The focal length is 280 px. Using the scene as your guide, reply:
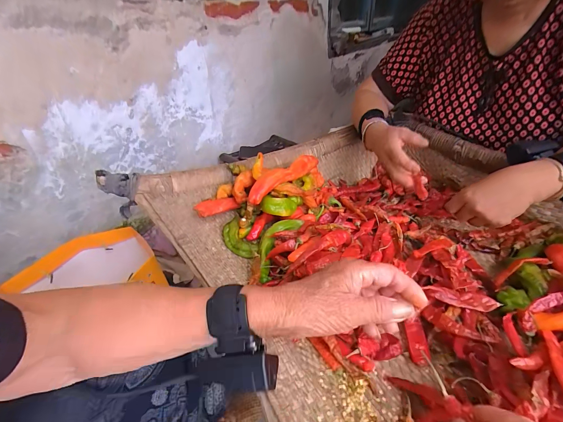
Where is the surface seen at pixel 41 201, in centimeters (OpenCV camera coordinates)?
(-55.0, -2.2, 64.8)

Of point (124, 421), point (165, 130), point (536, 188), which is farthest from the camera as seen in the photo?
point (165, 130)

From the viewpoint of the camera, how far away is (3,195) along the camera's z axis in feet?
1.953

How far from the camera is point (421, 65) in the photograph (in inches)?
23.43

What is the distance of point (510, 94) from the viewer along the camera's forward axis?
523mm

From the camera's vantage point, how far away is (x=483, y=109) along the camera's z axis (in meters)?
0.560

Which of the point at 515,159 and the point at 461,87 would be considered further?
the point at 461,87

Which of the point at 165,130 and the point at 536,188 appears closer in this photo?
the point at 536,188

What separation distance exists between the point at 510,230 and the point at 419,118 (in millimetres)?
299

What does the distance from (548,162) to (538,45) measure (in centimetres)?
23.9

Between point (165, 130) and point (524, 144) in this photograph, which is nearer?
point (524, 144)

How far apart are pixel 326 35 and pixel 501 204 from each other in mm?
866

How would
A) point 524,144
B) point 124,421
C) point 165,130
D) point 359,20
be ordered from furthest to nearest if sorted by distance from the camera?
point 359,20
point 165,130
point 524,144
point 124,421

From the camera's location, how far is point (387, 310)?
24.1 centimetres

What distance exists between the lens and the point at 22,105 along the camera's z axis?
21.90 inches

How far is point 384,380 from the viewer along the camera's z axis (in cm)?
31.1

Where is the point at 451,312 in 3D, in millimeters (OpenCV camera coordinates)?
(201, 120, 334)

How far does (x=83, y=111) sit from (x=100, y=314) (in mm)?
597

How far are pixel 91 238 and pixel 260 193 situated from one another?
49.7 cm

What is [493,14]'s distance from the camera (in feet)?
1.638

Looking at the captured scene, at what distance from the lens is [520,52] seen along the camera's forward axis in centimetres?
49.6

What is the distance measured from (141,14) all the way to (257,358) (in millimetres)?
844

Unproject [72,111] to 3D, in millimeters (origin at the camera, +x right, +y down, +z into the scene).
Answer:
(-467, -223, 631)
